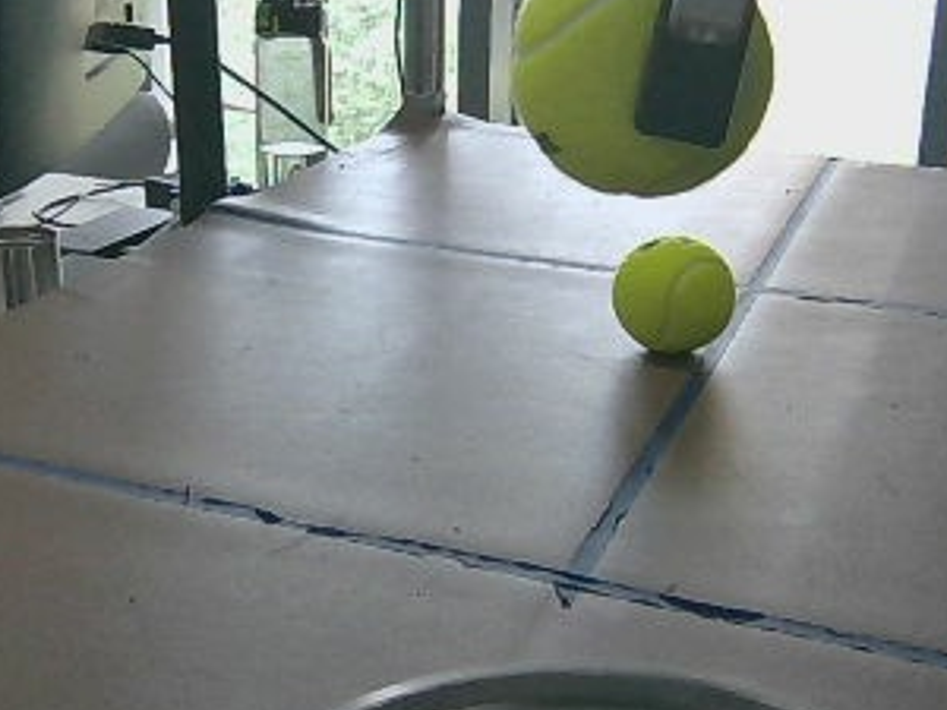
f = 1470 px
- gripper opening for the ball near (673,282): 0.065 m.
